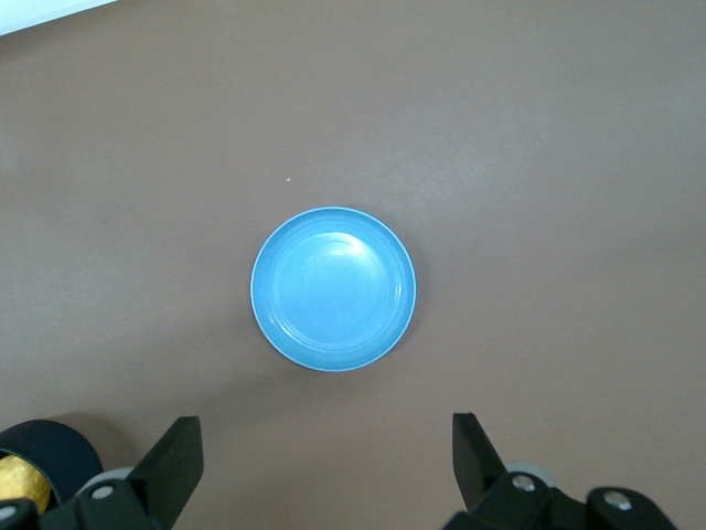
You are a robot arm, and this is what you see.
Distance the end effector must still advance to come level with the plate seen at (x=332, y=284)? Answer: 361 mm
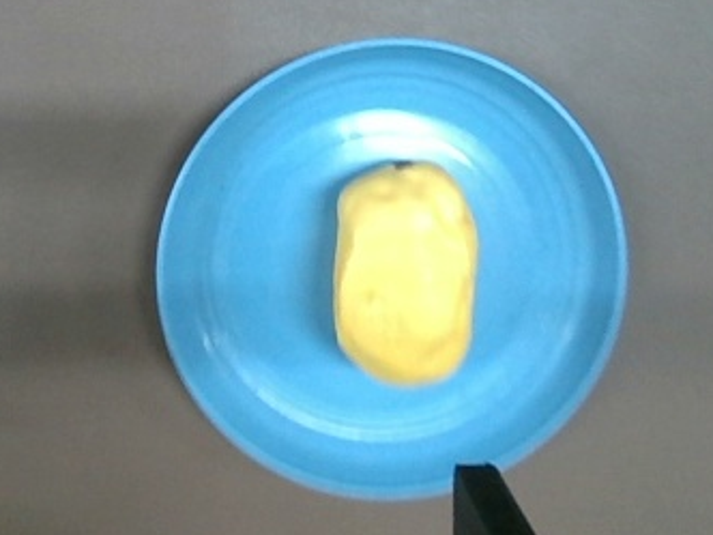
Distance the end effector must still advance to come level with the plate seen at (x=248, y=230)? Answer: 199 mm
